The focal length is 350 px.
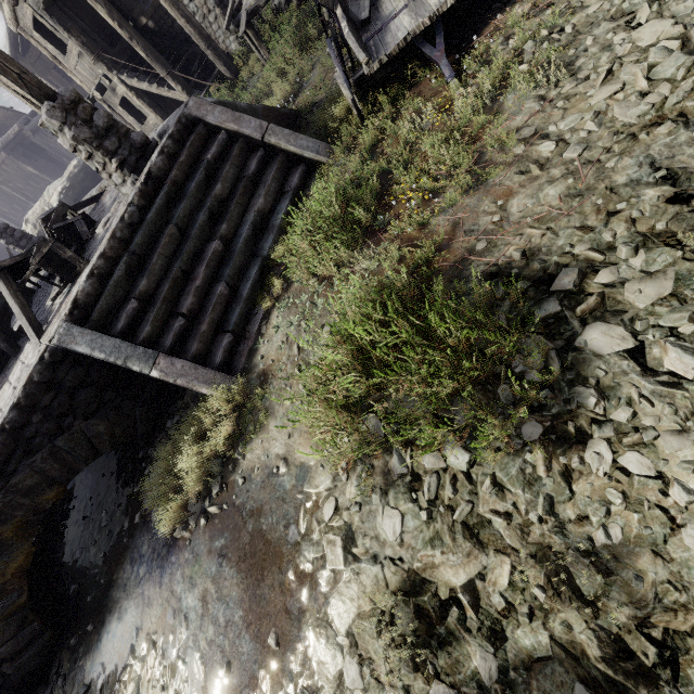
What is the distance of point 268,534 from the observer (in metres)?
3.04

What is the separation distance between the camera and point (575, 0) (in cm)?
341

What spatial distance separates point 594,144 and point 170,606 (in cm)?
553

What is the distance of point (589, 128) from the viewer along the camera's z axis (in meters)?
2.74

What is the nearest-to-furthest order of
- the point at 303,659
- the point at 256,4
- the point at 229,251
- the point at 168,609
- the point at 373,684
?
the point at 373,684
the point at 303,659
the point at 168,609
the point at 229,251
the point at 256,4

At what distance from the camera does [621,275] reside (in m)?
2.18

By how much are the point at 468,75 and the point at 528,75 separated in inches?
32.5

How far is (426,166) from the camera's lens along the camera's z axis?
363cm

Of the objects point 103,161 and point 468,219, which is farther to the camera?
point 103,161

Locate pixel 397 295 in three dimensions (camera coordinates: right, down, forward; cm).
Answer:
(47, -48, 326)

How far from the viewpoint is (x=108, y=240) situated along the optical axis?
4461mm

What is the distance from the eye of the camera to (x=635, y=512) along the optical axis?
1715 mm

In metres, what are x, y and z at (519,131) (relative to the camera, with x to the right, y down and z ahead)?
(1.57, -1.95, 3.14)

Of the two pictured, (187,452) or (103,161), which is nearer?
(187,452)

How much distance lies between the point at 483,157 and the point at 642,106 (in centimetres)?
116

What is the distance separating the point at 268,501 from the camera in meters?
3.20

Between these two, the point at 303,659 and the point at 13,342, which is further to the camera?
the point at 13,342

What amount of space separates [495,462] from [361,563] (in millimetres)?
1177

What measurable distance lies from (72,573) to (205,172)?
234 inches

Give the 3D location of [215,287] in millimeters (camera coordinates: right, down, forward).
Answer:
(-1758, -788, 4629)

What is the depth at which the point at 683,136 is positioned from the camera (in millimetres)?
2291

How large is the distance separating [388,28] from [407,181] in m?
2.24

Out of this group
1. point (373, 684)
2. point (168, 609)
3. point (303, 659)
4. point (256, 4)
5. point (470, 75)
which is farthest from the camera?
point (256, 4)
